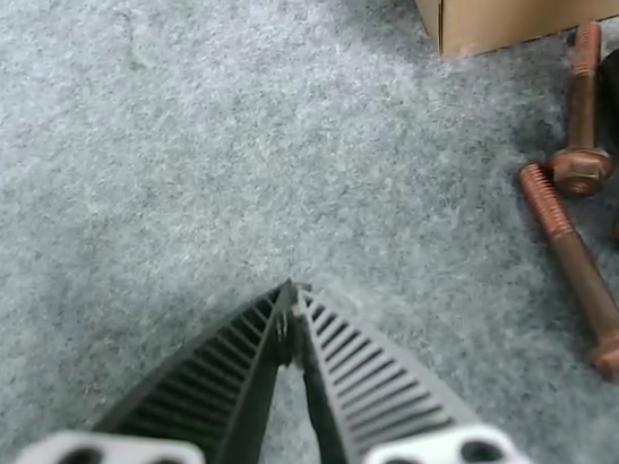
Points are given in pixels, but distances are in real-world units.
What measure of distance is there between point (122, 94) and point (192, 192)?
72 millimetres

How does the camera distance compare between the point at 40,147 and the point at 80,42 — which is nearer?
the point at 40,147

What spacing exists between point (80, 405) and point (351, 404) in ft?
0.447

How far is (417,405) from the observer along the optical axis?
0.087 metres

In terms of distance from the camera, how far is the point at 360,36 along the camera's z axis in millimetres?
226

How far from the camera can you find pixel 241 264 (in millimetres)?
194

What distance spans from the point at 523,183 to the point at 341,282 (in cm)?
7.2

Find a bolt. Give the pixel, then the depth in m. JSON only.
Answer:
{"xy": [583, 274], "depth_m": 0.156}

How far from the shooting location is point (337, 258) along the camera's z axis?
186mm

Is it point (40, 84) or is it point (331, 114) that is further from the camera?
point (40, 84)

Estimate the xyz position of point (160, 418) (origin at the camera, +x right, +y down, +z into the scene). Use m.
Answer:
(-0.025, 0.031, 0.086)

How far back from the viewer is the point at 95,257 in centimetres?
21.1

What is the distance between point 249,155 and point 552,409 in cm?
14.3

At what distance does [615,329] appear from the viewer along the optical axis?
14.6 centimetres

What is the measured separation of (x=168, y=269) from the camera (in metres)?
0.201

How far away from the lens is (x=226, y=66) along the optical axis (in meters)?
0.237

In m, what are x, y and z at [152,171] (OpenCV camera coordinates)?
(-0.068, -0.026, 0.222)

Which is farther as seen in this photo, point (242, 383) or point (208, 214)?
point (208, 214)
